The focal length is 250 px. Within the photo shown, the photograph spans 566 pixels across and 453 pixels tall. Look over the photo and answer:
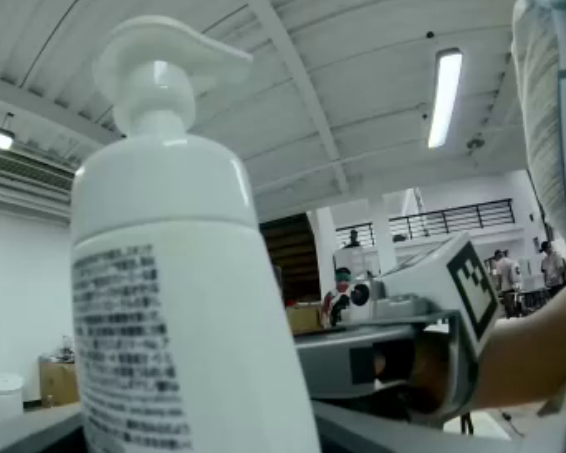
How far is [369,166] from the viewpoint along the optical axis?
11.709ft

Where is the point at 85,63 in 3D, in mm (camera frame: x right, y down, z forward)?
(-1239, -1267, 1300)

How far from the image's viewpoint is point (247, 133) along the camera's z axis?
2.570 metres

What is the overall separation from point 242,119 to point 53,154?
2014 millimetres

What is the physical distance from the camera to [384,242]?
3.476 m

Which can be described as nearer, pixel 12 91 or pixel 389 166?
pixel 12 91

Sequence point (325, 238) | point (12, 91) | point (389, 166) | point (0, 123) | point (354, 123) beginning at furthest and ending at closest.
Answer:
point (325, 238) > point (389, 166) > point (354, 123) > point (0, 123) > point (12, 91)

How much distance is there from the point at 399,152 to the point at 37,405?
18.097ft

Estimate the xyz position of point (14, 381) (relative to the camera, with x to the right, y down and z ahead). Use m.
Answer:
(-2.434, 1.410, 1.105)

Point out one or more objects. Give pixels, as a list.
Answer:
- bottle (179,356)

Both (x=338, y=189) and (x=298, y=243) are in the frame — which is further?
(x=298, y=243)

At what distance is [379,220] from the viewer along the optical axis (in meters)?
3.584

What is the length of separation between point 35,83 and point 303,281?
5.318 m

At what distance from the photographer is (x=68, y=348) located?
183.9 centimetres

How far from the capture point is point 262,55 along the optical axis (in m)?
1.757

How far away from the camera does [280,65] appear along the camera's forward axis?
1.871 m

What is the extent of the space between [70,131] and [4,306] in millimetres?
2159

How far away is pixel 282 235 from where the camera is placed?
15.977 ft
